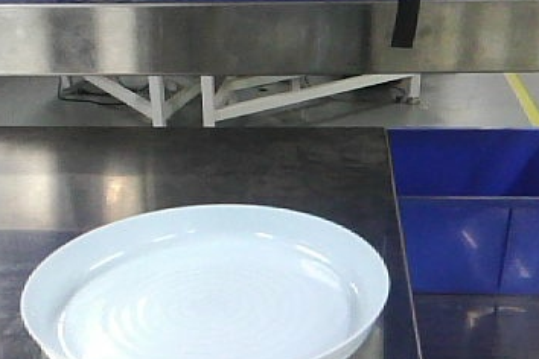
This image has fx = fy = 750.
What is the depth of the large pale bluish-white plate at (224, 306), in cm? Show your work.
Real size ≈ 17.7 cm
Edge pixels: (22, 306), (382, 306)
Size in pixels = 382 − 22 = 360 px
Distance = focal length × real size / size in pixels = 750 × 17.7 / 360 = 36.9 cm
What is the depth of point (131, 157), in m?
0.615
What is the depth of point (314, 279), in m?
0.424
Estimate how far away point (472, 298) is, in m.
1.149
